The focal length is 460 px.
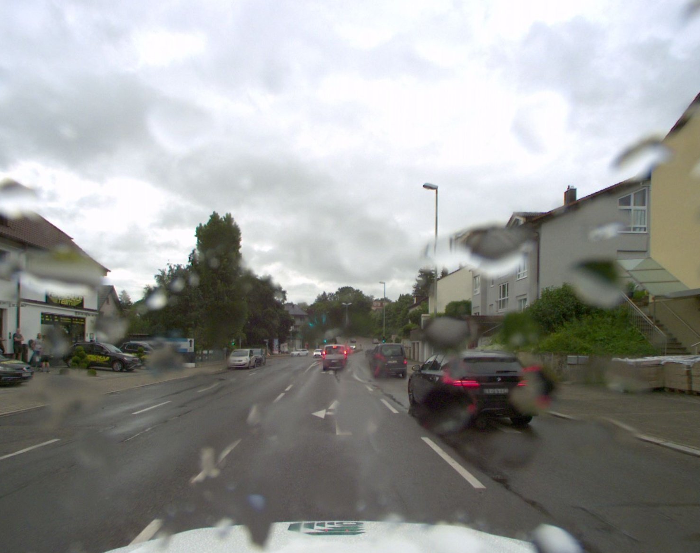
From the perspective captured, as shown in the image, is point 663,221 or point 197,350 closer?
point 663,221

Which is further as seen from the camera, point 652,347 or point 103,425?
point 652,347

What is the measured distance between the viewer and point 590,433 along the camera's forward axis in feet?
26.1

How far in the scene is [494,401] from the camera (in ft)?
26.7

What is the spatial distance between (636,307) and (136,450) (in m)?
22.7

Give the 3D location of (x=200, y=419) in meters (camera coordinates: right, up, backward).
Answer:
(-3.36, -3.12, -9.72)

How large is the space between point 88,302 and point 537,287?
29.8 meters

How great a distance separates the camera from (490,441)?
7791 mm

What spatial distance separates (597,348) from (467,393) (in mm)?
12565

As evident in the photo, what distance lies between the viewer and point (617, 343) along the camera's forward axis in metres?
18.4

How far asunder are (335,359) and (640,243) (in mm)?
21351

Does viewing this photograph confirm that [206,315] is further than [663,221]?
Yes

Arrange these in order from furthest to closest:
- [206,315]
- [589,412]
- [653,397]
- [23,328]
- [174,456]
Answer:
[206,315] → [23,328] → [653,397] → [589,412] → [174,456]

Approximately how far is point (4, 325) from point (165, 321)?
47.2 ft

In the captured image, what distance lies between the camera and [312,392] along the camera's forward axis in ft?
51.4

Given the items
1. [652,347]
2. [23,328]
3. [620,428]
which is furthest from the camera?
[23,328]

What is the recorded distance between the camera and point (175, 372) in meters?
27.2

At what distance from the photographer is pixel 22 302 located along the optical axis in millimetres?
22820

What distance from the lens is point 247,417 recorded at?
32.3 ft

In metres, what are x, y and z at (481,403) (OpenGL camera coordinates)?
(2.32, -2.27, -8.17)

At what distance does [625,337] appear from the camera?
1892 centimetres

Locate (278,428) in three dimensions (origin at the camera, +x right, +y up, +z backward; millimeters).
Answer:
(-1383, -2850, -8355)

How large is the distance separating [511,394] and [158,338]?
31.5 metres
